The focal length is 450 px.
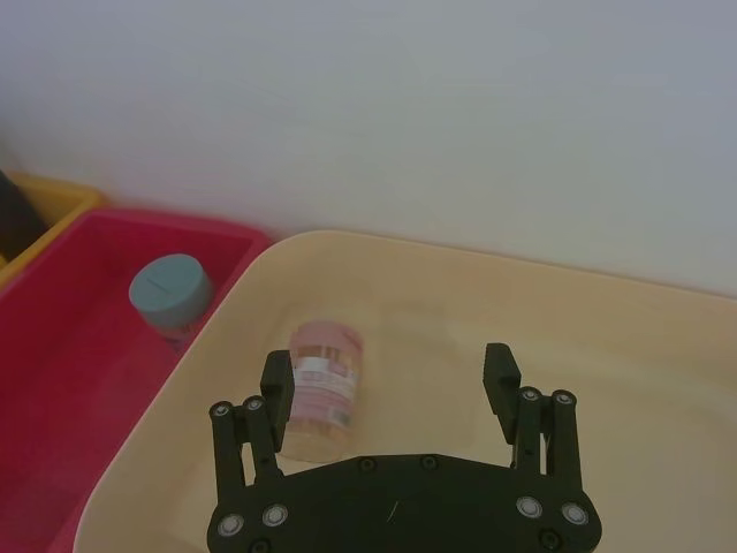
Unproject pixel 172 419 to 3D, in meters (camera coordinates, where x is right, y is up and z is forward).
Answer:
(-0.114, -0.082, 0.258)

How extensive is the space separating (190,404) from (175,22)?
0.749 ft

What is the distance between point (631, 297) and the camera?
0.271 meters

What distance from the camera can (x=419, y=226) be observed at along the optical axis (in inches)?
12.06

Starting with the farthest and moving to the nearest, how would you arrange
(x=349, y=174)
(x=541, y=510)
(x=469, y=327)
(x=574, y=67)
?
1. (x=469, y=327)
2. (x=349, y=174)
3. (x=574, y=67)
4. (x=541, y=510)

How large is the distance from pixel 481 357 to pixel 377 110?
0.599ft

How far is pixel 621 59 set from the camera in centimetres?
19.0

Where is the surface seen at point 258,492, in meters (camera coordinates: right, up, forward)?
(-0.026, -0.051, 0.105)

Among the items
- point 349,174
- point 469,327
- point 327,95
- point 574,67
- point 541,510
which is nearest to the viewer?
point 541,510

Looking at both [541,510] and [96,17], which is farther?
[96,17]

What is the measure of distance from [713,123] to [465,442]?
0.709 feet

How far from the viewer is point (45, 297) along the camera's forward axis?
0.353 m

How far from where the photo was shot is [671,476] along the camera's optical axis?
26.4 centimetres

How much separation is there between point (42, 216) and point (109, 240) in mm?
113

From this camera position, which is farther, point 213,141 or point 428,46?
point 213,141

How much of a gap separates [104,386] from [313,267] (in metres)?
0.187

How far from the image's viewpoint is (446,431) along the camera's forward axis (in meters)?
0.295

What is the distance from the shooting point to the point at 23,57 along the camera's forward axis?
327 mm

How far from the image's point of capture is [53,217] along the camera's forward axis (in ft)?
1.436

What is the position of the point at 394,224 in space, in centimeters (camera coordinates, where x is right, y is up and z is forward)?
(1.6, 3.7, 31.5)

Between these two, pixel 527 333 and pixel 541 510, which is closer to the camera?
pixel 541 510

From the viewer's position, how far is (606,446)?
277mm

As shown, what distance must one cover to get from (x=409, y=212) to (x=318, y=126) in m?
0.081
